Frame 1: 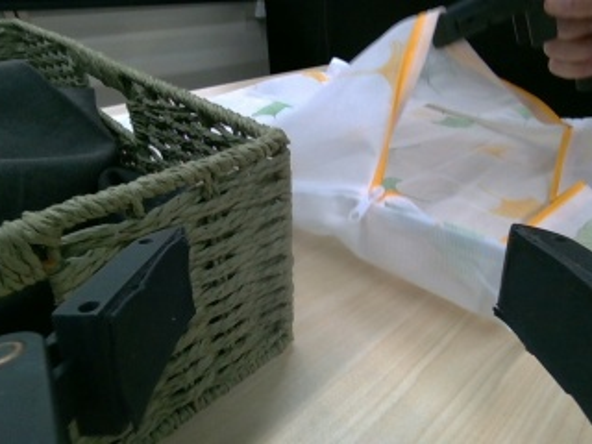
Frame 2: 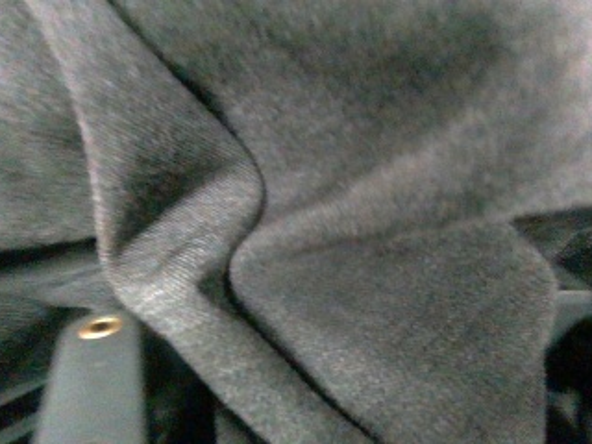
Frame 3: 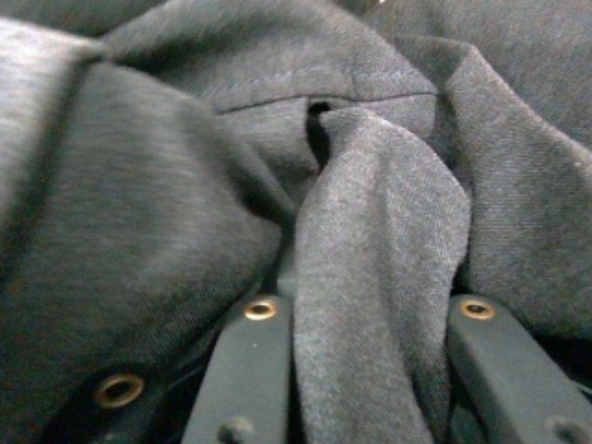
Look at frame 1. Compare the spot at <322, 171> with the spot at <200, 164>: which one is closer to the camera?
spot at <200, 164>
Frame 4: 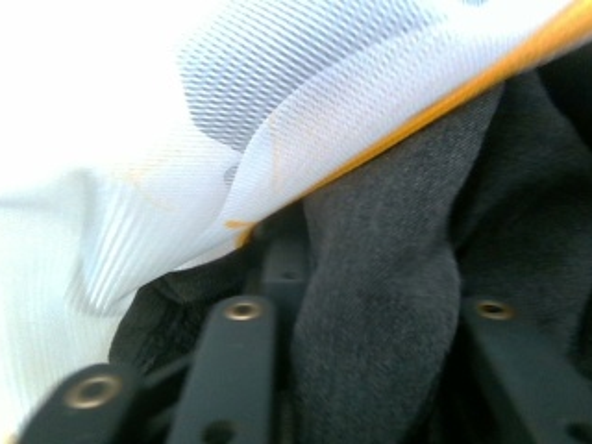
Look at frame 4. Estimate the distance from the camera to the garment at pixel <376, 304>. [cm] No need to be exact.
7
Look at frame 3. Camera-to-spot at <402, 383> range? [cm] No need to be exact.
6
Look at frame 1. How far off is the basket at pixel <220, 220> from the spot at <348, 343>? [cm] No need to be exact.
11
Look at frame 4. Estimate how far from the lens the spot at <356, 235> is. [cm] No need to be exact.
7
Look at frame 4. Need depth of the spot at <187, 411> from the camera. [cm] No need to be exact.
5
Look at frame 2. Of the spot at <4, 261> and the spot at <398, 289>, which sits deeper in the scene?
spot at <4, 261>
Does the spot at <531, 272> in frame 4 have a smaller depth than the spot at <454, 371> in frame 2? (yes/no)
no
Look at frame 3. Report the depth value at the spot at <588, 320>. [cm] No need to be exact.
7
